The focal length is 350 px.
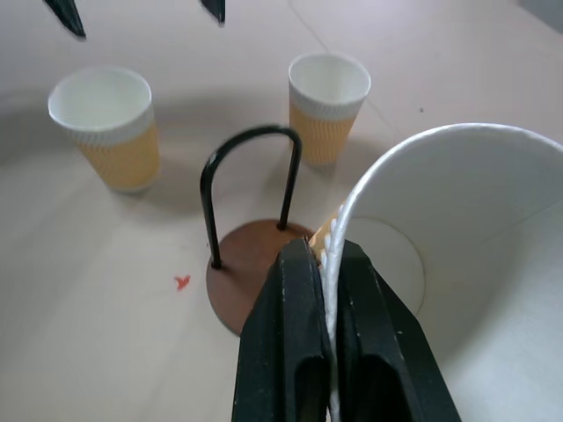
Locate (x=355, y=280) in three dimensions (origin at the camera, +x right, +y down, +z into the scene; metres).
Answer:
(0.015, 0.014, 0.068)

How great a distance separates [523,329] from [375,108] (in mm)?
339

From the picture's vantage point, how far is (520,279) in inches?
4.45

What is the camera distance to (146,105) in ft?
0.851

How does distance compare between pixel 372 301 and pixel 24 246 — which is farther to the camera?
pixel 24 246

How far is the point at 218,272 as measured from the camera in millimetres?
271

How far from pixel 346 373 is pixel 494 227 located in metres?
0.083

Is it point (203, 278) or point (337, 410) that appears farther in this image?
point (203, 278)

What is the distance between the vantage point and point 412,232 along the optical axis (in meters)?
0.137

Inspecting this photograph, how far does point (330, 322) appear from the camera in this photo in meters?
0.065

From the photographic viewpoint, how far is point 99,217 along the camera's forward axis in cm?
29.8

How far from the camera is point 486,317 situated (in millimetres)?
120

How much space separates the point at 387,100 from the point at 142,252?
0.325m

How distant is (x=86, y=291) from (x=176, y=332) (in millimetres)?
77

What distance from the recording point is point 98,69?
0.274m

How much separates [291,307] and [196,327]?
0.215 meters

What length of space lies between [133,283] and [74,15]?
18.3 centimetres

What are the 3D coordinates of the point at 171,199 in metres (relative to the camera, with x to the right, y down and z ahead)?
(-0.096, -0.010, 0.315)

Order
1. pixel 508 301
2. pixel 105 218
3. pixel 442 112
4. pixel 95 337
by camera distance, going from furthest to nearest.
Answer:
pixel 442 112 > pixel 105 218 > pixel 95 337 > pixel 508 301

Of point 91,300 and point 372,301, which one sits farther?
point 91,300

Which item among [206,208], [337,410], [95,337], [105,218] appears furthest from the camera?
[105,218]

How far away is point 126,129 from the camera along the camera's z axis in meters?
0.253

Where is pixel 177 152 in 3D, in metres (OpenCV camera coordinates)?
(-0.099, -0.058, 0.343)
